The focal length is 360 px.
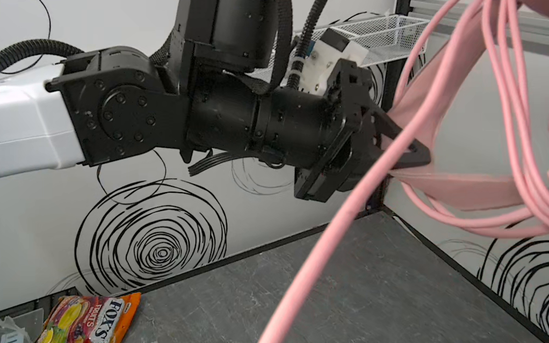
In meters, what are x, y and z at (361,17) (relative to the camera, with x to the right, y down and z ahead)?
(0.159, -0.272, 0.730)

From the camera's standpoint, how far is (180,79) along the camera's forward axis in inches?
9.53

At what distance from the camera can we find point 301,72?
34.2 cm

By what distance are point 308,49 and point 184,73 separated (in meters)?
0.147

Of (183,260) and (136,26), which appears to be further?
(183,260)

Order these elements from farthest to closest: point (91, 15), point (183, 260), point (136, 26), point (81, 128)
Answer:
point (183, 260) → point (136, 26) → point (91, 15) → point (81, 128)

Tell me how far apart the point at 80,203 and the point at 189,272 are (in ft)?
0.910

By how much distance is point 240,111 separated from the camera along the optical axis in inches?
10.38

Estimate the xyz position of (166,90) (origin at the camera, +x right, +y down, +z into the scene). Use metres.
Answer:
(-0.075, -0.051, 0.241)

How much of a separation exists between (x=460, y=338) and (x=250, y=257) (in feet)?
1.285

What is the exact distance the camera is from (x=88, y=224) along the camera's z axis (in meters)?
0.632

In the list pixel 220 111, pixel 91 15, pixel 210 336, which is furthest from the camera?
pixel 210 336

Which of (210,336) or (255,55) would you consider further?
(210,336)

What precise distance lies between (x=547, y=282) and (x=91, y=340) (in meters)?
0.763

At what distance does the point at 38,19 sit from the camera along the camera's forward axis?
1.559ft

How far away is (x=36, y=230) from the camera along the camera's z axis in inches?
23.30

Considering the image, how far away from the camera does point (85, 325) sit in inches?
22.15

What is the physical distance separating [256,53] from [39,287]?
65.4 centimetres

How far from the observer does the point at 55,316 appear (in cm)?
58.0

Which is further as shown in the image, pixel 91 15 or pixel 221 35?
pixel 91 15

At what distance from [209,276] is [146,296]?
0.419 ft

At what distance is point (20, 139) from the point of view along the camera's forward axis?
0.203 metres

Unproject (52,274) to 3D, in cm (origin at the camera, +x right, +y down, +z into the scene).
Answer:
(-43.1, 18.7, 63.9)
